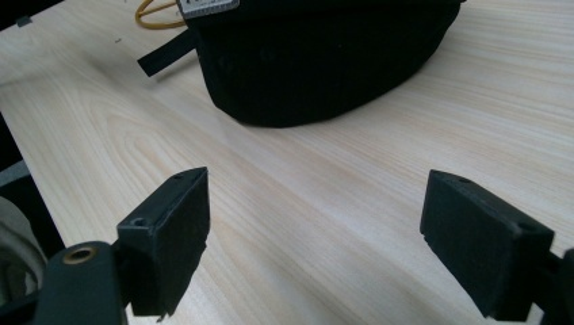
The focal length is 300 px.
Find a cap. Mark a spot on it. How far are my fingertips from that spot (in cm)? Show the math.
Where the fingertips would meet: pixel (309, 179), depth ≈ 11.2 cm
Cap: pixel (324, 54), depth ≈ 15.8 cm
Ahead = object depth - fingertip depth = 15.8 - 11.2 = 4.6 cm
Right of the fingertips ≈ 1.1 cm
Down from the fingertips ≈ -6.4 cm
Straight-line distance = √(ahead² + right² + down²) = √(4.6² + 1.1² + (-6.4)²) = 8.0 cm
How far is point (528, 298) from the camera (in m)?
0.061
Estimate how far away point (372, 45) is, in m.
0.163
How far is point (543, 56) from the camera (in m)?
0.177
